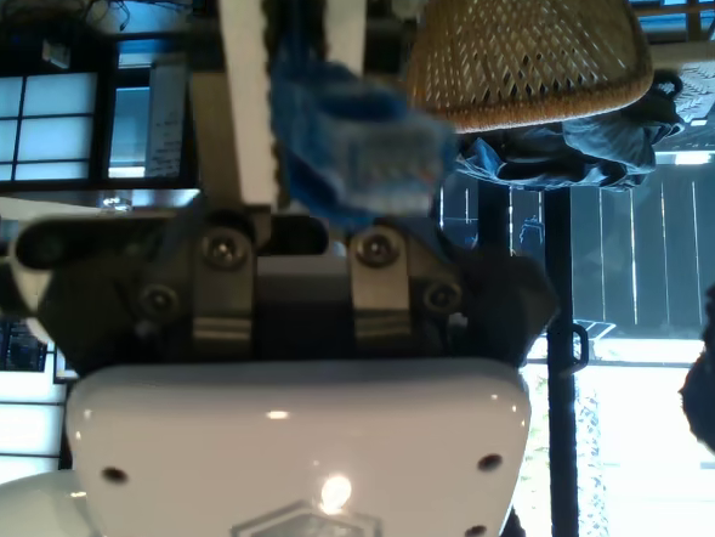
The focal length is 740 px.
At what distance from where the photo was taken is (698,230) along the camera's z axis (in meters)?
2.802

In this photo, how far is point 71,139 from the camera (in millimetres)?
2469

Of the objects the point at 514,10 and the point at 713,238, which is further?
the point at 713,238

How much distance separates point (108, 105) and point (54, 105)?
189mm

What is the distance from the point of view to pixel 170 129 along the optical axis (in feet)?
8.072

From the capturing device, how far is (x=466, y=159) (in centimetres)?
198.7

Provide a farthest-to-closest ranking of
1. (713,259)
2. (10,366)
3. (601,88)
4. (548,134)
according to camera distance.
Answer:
(713,259)
(10,366)
(548,134)
(601,88)

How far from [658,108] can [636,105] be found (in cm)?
5.6

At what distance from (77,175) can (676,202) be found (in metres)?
2.152

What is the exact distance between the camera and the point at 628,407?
9.273ft

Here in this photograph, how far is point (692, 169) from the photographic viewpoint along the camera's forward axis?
2826mm

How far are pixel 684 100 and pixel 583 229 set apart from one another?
81.3 cm

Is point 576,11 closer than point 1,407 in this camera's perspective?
Yes

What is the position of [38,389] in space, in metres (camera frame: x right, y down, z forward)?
(-1.093, 0.413, 2.525)

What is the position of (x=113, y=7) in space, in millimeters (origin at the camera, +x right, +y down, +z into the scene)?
(-771, -822, 2358)

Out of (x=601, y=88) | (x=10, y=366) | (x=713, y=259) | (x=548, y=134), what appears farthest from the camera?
(x=713, y=259)

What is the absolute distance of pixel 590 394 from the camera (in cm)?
284.1

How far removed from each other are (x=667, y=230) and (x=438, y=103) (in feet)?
5.675

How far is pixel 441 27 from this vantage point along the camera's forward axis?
151.7 centimetres

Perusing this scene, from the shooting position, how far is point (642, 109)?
1.862 m

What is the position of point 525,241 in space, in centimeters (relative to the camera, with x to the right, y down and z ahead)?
(56.8, -9.2, 252.4)

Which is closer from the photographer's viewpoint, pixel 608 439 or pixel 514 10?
pixel 514 10

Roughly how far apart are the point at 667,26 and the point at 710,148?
0.815 m
